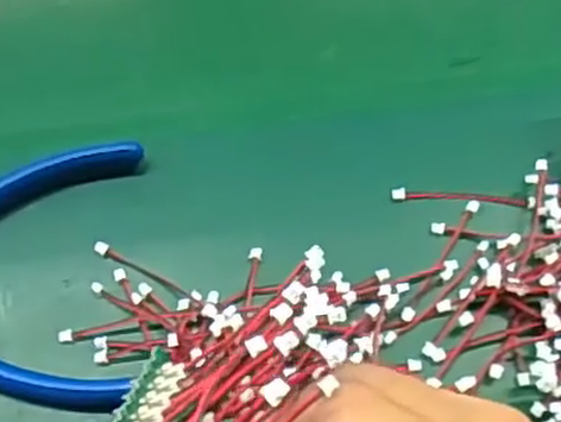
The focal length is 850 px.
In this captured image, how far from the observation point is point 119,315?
0.314 m

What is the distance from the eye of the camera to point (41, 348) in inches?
12.09

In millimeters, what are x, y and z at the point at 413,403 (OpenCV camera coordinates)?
(34, 50, 219)

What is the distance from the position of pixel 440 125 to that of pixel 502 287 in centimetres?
79.1

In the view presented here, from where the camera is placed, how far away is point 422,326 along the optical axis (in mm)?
314

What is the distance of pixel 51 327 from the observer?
31.1cm

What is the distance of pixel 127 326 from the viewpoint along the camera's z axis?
1.021 feet

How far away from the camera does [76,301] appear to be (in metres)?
0.316

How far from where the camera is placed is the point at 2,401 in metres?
0.298

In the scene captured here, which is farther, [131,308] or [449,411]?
[131,308]

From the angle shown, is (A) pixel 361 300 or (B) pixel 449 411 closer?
(B) pixel 449 411

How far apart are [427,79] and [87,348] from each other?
87.0 centimetres

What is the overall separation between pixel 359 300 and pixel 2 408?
0.135m

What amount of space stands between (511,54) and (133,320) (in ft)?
2.822

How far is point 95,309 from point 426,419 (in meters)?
0.147

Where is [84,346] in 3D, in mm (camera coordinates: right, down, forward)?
(-72, 50, 308)

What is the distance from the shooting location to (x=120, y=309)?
12.39 inches

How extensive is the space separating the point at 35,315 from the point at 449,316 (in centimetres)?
15.4

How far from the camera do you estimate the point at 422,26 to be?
43.46 inches

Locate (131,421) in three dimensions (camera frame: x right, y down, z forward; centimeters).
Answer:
(-3.9, 5.5, 21.7)
